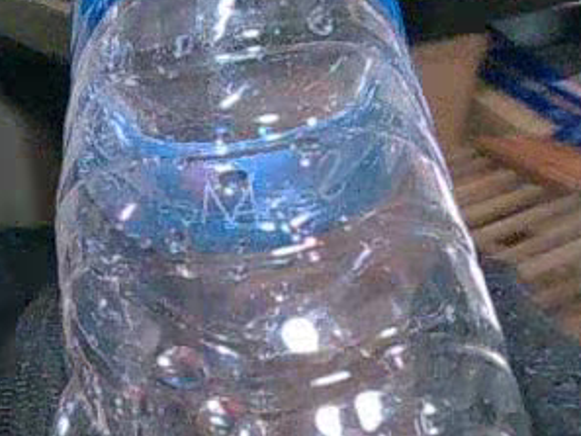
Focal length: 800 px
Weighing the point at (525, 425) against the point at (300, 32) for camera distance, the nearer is the point at (525, 425).
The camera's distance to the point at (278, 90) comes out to 0.091 m.
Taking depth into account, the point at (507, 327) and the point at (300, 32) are 0.043 m apart.
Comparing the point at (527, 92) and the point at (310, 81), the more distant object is the point at (527, 92).
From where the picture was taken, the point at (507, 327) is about 0.078 m away.
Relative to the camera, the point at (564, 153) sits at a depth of 1.020 m.
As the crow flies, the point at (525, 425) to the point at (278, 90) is 0.045 m.
